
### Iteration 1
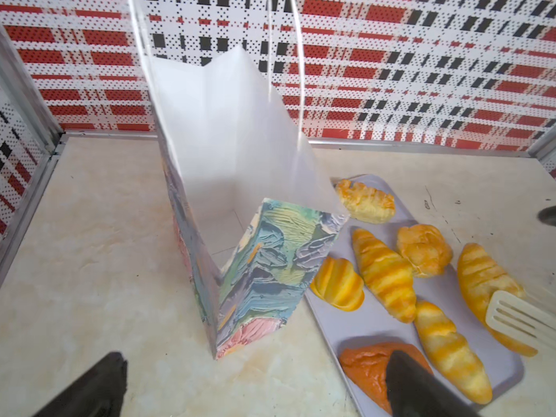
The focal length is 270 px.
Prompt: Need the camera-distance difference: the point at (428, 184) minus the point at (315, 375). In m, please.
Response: approx. 0.255 metres

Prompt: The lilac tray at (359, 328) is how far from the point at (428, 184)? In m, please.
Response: approx. 0.364 metres

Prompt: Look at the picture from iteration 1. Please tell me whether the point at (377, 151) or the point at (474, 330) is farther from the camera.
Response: the point at (377, 151)


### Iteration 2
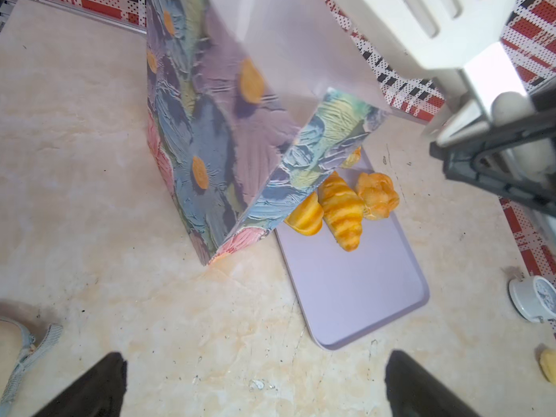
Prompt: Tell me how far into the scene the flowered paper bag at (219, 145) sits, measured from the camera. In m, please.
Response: approx. 0.225 metres

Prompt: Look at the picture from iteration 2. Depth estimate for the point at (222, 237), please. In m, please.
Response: approx. 0.284 metres

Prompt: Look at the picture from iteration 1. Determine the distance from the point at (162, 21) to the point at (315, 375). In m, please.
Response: approx. 0.560 metres

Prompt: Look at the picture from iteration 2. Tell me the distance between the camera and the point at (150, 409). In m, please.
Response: approx. 0.287 metres

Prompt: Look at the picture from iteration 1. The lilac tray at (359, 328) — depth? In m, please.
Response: approx. 0.409 metres

